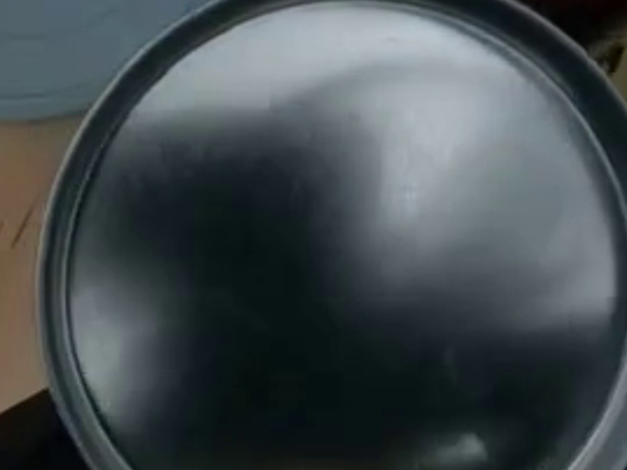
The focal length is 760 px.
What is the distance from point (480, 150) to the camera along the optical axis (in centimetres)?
8.4

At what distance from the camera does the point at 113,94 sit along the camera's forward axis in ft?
0.268

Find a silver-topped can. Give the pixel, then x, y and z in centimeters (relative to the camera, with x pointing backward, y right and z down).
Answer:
[361, 281], at (-8.3, 0.5, 0.5)

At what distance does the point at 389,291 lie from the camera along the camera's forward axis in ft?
0.273

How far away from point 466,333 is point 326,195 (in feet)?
0.070

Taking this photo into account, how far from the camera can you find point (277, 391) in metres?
0.082

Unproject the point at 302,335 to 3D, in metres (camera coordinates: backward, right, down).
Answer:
(-0.082, -0.001, 0.011)

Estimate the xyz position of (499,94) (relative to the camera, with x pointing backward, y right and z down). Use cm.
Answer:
(-8.4, 2.0, -1.5)

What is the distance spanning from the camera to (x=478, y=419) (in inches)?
3.24

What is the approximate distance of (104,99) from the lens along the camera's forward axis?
8.1 centimetres

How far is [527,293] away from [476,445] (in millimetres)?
17

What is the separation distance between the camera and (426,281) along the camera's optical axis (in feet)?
0.274

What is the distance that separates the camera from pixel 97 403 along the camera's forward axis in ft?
0.262

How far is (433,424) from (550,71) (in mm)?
40

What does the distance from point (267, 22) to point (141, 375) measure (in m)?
0.041
